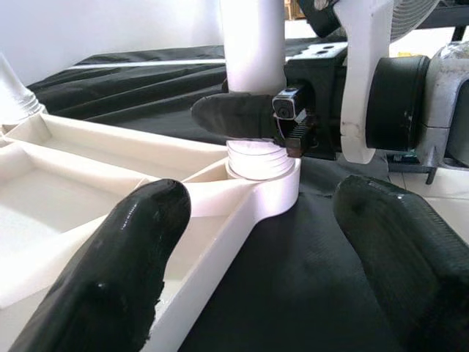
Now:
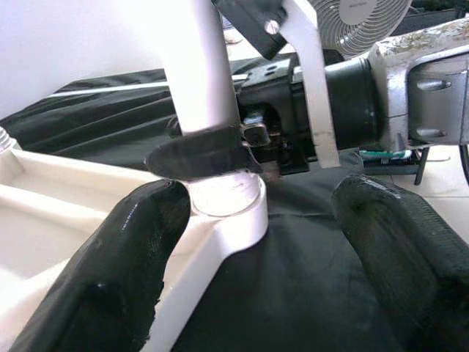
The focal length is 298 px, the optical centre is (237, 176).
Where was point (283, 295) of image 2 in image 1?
[313, 264]
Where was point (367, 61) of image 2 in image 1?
moved
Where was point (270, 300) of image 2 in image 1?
[300, 267]
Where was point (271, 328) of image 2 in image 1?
[301, 292]
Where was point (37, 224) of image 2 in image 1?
[67, 183]
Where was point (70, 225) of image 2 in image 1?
[101, 186]
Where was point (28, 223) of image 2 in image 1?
[59, 182]
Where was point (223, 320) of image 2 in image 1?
[254, 283]
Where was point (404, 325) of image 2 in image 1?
on the gripper
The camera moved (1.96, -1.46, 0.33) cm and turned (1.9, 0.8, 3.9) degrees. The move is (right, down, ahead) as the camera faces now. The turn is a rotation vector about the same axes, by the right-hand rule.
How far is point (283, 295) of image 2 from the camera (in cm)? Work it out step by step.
Match in image 1: (313, 264)
Lens distortion: small
Without the rotation = (313, 264) rotated by (-1.9, -0.8, -3.9) degrees = (316, 269)
Disparity in x = 316 - 283 = 33 px
Pixels from centre = 316 - 237 = 79 px
Depth = (focal length × move right - pixels from centre × move ahead) / disparity = (298 × 1.96 - 79 × 0.33) / 33 = (584.08 - 26.07) / 33 = 558.01 / 33 = 16.9 cm
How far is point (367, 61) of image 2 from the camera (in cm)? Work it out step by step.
Match in image 1: it moved, so can't triangulate
Estimated depth ≈ 13.7 cm
